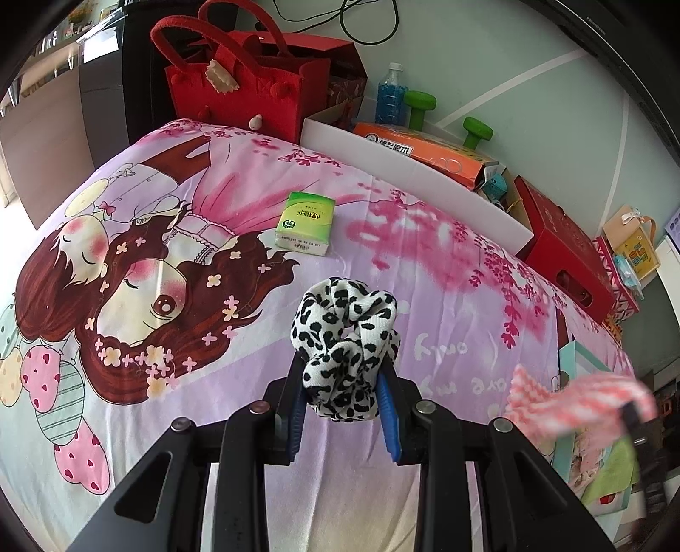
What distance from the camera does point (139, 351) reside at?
0.481ft

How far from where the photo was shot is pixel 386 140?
14.76 inches

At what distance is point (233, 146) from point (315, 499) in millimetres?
403

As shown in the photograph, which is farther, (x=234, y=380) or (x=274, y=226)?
(x=274, y=226)

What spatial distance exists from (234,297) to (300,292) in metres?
0.054

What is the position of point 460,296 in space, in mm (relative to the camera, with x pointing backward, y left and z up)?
(-257, -129, -4)

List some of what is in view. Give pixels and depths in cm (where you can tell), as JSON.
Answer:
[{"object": "green tissue pack", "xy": [306, 223], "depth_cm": 22.7}, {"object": "red felt bag", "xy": [247, 85], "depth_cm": 29.0}, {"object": "black-and-white spotted scrunchie", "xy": [347, 336], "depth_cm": 10.4}, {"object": "tray", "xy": [572, 357]}, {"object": "orange carton", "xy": [425, 149], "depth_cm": 34.4}, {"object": "cartoon bedsheet", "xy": [213, 263], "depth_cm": 20.3}]

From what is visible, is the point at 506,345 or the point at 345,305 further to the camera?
the point at 506,345

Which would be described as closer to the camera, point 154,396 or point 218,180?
point 154,396

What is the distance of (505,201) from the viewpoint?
46.0 cm

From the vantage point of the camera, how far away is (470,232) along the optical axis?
33.7 centimetres

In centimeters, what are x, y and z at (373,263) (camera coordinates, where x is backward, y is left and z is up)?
(-24.8, -3.3, 2.8)

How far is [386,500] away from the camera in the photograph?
0.443 feet

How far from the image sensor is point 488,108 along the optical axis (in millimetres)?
427

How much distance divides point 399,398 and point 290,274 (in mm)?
158

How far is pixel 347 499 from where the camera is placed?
131 mm

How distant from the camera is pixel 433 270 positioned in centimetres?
26.6

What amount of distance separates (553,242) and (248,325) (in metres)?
0.516
